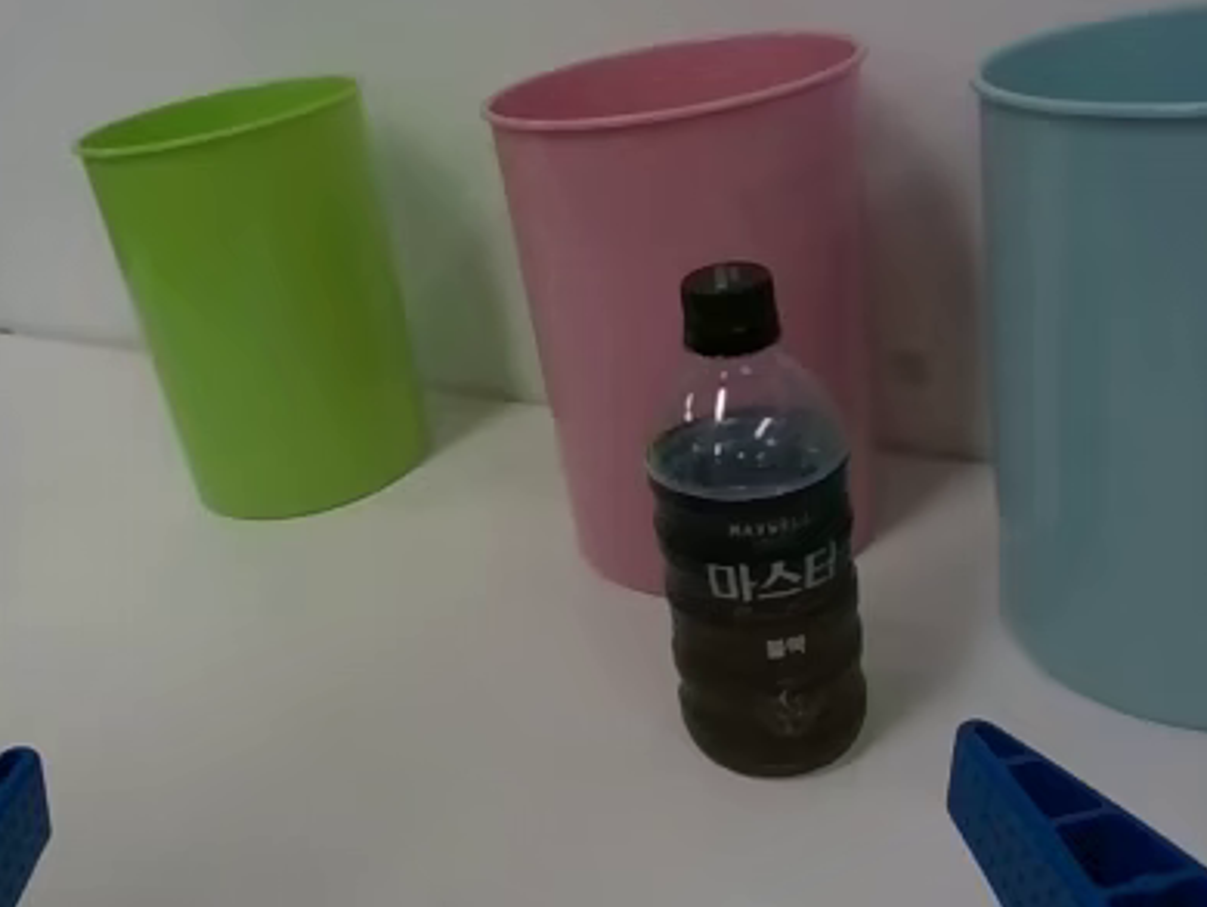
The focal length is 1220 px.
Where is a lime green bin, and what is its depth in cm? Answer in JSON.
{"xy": [261, 298], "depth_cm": 64.5}
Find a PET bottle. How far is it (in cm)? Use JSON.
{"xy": [759, 574], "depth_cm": 39.9}
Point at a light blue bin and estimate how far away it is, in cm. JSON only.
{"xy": [1124, 360], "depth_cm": 38.1}
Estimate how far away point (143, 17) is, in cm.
83.4
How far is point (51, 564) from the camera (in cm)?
69.9
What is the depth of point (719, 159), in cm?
46.0
